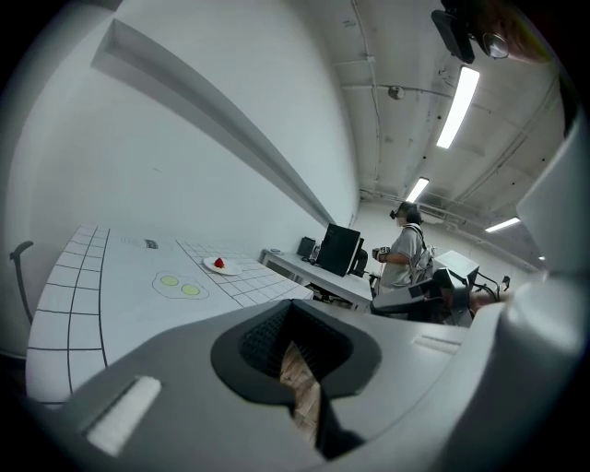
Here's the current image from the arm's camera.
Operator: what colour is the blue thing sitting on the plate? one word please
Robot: red
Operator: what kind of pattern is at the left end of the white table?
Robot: it has a grid of dark lines on white, like square tiles.
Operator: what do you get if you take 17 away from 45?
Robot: 45 minus 17 is 28.
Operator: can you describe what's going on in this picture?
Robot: it's a wide fisheye view of a plain white room with long ceiling lights, with parts of a gripper up close. there's a pale table on the left with a few things on it, and a desk with dark equipment further back. a person is standing near the desk on the right.
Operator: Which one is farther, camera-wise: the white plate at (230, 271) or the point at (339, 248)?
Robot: the point at (339, 248)
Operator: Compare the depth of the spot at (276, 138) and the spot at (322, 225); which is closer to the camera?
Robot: the spot at (276, 138)
